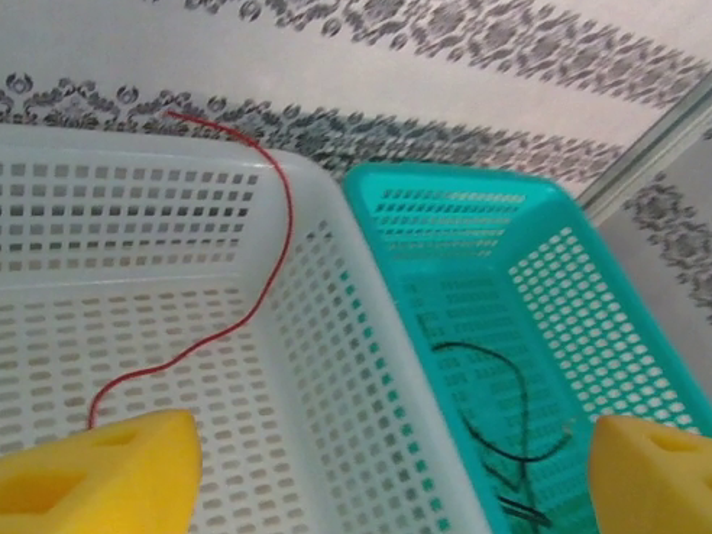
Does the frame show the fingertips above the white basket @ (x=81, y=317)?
No.

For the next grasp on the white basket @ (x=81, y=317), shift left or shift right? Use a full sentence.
Relative to my fingers, the white basket @ (x=81, y=317) is on my left.

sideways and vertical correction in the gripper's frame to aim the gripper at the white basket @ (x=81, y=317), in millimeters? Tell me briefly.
Shift 196 mm left and 131 mm down.

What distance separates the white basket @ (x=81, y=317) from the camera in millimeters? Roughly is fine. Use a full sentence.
The camera is separated from the white basket @ (x=81, y=317) by 355 mm.

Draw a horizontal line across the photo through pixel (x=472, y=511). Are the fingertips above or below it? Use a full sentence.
In the photo, the fingertips are above pixel (x=472, y=511).

